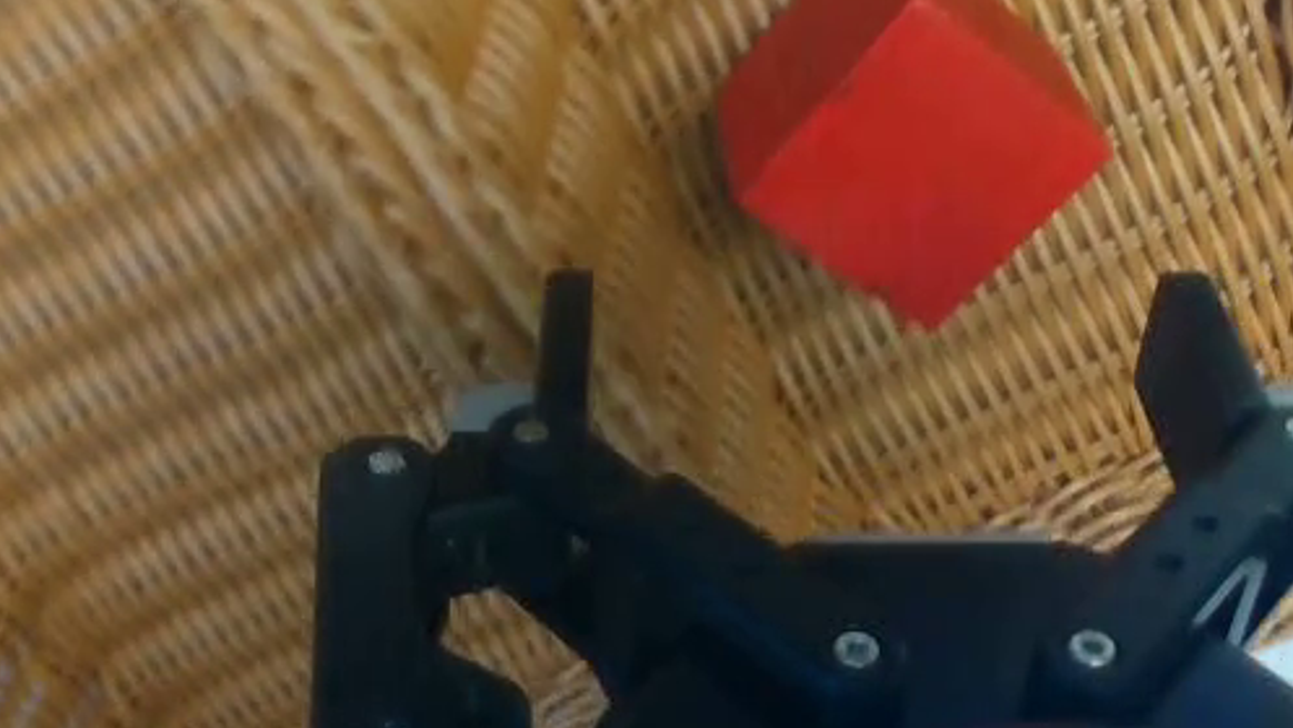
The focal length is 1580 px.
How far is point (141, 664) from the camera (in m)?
0.421
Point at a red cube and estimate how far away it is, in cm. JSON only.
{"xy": [904, 128], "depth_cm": 28.1}
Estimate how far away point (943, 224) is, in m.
0.295
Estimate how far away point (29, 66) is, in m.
0.321
